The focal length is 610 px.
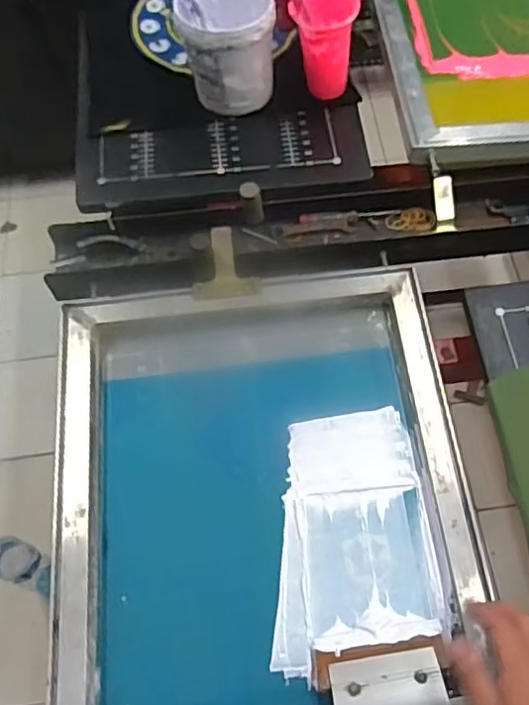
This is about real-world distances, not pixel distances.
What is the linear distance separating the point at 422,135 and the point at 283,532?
0.499 meters

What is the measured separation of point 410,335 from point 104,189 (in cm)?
45.8

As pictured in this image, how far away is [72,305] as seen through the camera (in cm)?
75.3

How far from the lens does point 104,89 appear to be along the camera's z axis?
99.3cm

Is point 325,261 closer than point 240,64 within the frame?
Yes

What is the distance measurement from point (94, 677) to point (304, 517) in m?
0.249

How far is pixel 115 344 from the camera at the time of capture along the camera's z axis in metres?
0.733

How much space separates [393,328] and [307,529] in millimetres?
252

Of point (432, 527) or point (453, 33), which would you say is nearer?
point (432, 527)

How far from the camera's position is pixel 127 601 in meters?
0.584

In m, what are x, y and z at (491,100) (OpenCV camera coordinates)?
(0.313, -0.333, 0.861)

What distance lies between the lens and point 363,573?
575mm

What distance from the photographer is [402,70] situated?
0.848 m

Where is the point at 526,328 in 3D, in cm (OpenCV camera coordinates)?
(31.4, -2.6, 70.8)

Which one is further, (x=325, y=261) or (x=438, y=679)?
(x=325, y=261)

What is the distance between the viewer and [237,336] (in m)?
0.729

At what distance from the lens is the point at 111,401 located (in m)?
0.704

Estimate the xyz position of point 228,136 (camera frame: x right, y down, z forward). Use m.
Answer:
(-0.043, -0.286, 0.904)

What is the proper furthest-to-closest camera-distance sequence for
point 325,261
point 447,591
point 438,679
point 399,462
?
point 325,261 > point 399,462 > point 447,591 > point 438,679

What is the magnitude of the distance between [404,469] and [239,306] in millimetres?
273

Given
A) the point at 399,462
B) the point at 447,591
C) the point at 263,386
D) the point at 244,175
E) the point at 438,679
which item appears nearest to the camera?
the point at 438,679

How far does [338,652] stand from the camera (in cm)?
52.7

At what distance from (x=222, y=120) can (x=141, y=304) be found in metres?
0.324
